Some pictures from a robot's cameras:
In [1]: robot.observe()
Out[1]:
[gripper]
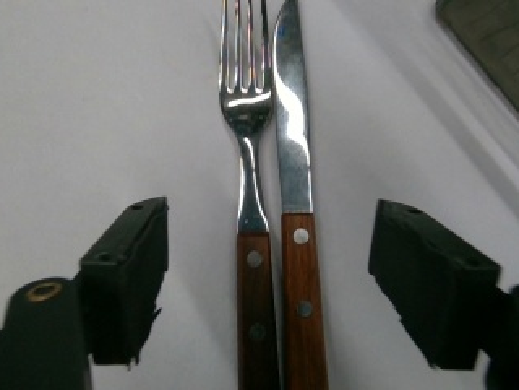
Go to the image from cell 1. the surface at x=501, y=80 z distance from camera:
16.2 cm
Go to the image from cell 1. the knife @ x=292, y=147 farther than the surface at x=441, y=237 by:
7.4 cm
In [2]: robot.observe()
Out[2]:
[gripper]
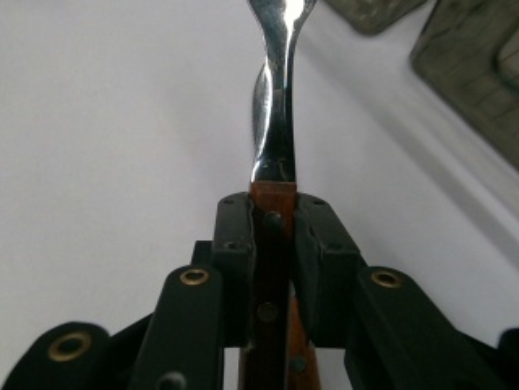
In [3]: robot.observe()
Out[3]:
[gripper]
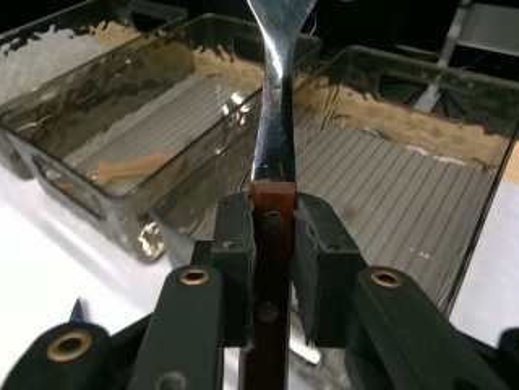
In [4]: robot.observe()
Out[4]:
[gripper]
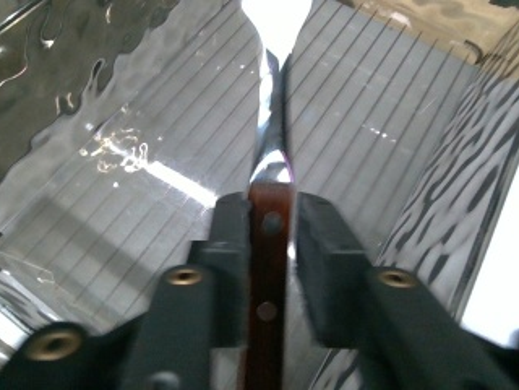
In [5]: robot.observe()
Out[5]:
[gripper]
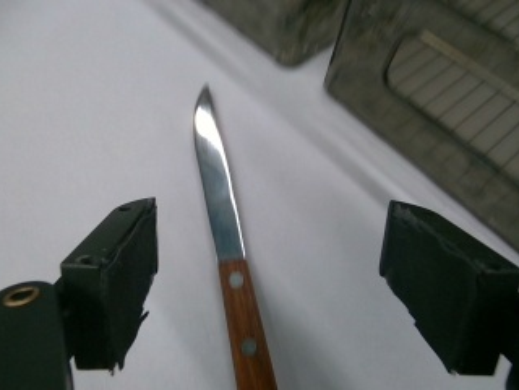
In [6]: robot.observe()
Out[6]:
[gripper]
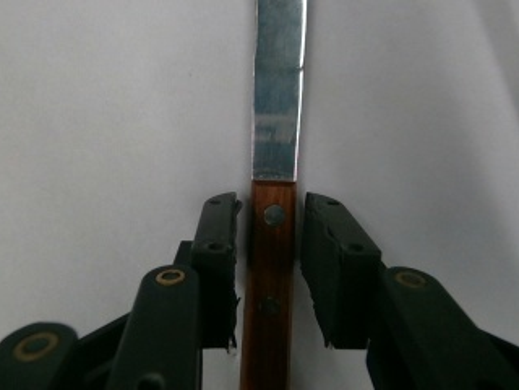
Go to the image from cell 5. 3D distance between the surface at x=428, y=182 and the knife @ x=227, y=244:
10.8 cm
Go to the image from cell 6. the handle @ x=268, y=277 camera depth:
9.3 cm
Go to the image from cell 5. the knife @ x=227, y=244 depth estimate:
16.0 cm
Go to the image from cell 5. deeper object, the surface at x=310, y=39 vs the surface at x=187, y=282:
the surface at x=310, y=39
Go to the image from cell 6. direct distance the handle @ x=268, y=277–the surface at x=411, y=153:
5.9 cm
